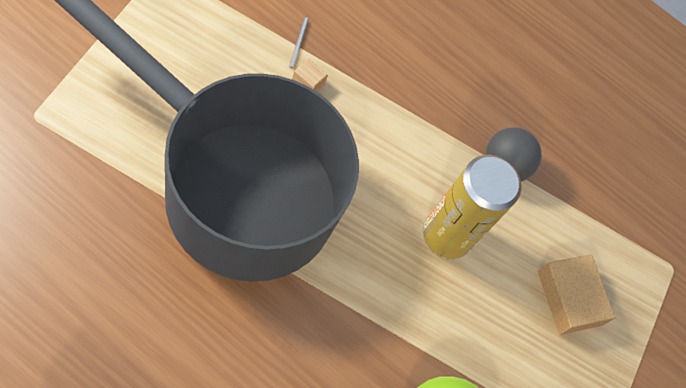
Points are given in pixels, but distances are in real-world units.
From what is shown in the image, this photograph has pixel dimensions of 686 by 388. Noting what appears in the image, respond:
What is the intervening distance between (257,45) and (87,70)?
17.3cm

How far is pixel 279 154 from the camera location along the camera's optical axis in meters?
0.899

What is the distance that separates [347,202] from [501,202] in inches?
5.23

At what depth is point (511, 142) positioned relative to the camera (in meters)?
0.899

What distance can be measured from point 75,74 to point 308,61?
23.0 centimetres

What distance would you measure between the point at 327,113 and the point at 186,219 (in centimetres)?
16.6

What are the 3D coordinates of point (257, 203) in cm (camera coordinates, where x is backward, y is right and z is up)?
(-87.3, -8.2, -1.0)

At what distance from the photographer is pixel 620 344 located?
0.895m

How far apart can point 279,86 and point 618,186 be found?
38.7 cm

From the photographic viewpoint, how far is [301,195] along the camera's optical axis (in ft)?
2.906

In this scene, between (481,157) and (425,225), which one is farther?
(425,225)

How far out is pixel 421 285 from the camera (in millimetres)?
878

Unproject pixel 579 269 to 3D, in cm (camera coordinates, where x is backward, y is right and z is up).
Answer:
(-88.7, 23.1, -7.4)

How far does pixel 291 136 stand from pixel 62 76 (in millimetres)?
231

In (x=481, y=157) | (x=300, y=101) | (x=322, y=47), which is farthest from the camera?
(x=322, y=47)

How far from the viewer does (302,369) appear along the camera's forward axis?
0.823m

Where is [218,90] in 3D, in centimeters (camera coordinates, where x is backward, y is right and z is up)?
(-82.4, -11.3, 9.4)

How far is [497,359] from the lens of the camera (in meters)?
0.863

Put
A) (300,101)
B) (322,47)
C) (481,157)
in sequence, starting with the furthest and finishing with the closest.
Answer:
(322,47)
(300,101)
(481,157)

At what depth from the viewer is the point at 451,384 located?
0.776 m

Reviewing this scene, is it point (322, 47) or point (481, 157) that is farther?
point (322, 47)

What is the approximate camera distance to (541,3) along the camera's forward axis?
1.050m
